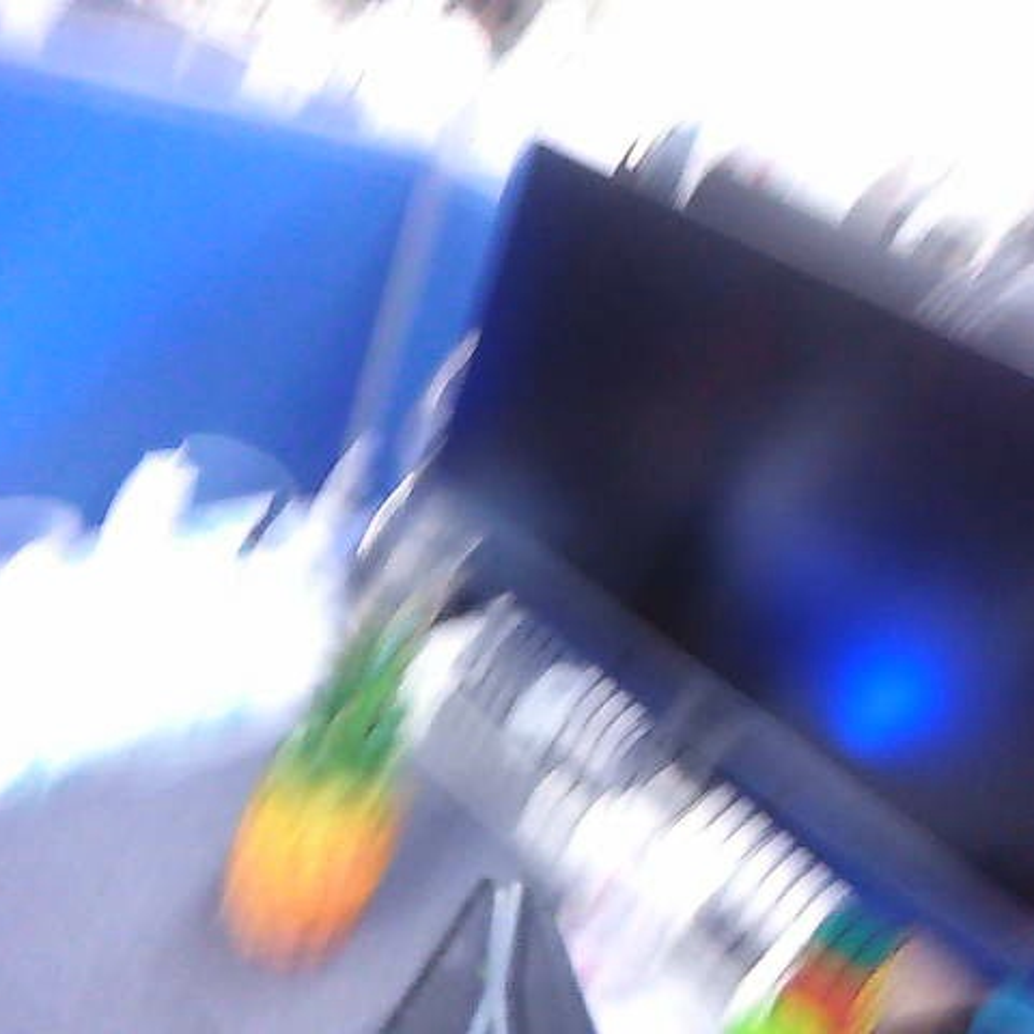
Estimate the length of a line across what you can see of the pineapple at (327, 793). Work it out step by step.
Physical span ≈ 9.5 cm
Edges: (269, 765), (397, 828)
Apparent span = √((397 − 269)² + (828 − 765)²) = 143 px
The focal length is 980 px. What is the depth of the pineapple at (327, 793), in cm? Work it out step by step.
Depth = focal length × physical span ÷ apparent span = 980 × 9.5 ÷ 143 = 65.1 cm
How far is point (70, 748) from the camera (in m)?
0.701
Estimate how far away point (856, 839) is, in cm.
71.5
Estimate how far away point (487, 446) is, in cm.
83.9
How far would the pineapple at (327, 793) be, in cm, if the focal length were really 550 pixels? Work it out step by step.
Depth = focal length × physical span ÷ apparent span = 550 × 9.5 ÷ 143 = 36.5 cm
